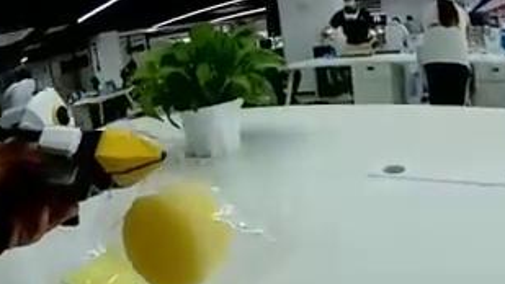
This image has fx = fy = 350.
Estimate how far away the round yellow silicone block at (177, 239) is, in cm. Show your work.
Actual span ≈ 6.0 cm
Endpoints: (152, 195), (202, 282)
Span in the image = √((202 - 152)² + (282 - 195)²) = 100 px
Distance = focal length × actual span / span in the image = 350 × 6.0 / 100 = 21.0 cm
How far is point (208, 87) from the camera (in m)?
0.75
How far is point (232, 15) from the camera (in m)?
5.64
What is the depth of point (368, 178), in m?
0.59
